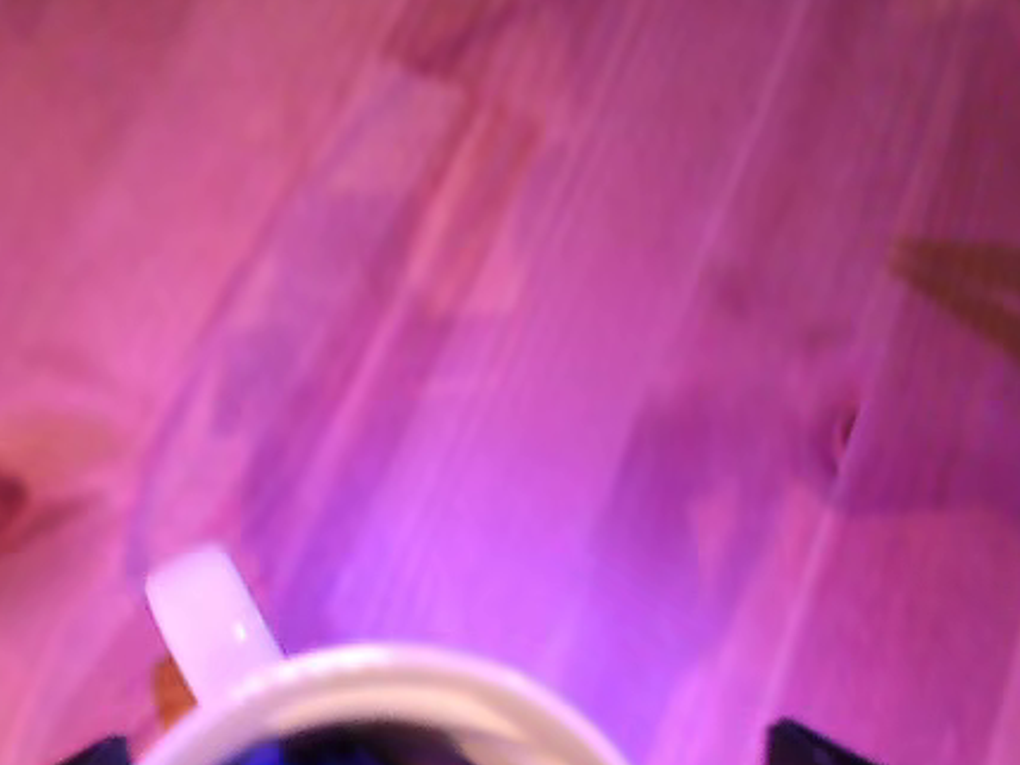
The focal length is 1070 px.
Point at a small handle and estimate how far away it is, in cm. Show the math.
Pixel: (215, 632)
Edge pixels: (168, 645), (252, 600)
Apparent size = sqrt((252 - 168)**2 + (645 - 600)**2) = 95 px
Physical size ~ 1.4 cm
Distance from the camera = focal length * physical size / apparent size = 1070 * 1.4 / 95 = 15.8 cm
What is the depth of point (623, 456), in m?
0.243
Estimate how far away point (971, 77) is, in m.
0.277
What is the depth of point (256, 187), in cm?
25.8
